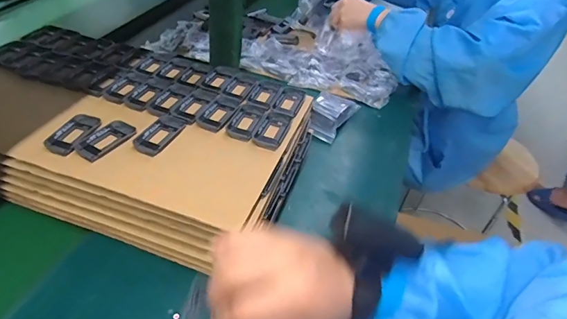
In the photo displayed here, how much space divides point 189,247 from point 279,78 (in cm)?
47.1

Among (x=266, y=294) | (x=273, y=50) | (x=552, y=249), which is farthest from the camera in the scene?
(x=273, y=50)

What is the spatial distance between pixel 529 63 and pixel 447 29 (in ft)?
0.49

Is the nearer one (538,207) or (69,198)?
(69,198)

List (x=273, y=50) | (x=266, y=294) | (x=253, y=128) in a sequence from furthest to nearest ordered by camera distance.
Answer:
1. (x=273, y=50)
2. (x=253, y=128)
3. (x=266, y=294)

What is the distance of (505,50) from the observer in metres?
0.73

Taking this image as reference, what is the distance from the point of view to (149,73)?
0.61 meters

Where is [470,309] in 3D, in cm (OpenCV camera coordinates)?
(15.3, 12.5, 33.3)

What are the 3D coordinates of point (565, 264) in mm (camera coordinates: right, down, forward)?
(229, 87, 340)

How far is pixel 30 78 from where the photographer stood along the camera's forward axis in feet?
1.85

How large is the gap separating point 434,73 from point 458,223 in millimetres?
968

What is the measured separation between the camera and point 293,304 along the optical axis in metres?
0.27

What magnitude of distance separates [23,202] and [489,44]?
0.77 m

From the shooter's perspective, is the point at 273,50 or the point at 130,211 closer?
the point at 130,211

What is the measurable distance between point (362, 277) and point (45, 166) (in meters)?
0.38

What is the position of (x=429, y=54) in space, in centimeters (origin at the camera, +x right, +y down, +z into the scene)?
(26.0, -18.9, 75.5)

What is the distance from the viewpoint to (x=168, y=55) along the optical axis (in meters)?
0.83

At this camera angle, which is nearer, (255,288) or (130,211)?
(255,288)

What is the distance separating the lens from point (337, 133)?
0.69 meters

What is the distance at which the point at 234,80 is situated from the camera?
62.1 cm

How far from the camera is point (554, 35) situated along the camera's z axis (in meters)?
0.72

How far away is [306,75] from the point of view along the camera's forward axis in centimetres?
80.9

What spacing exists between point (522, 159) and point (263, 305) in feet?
3.62
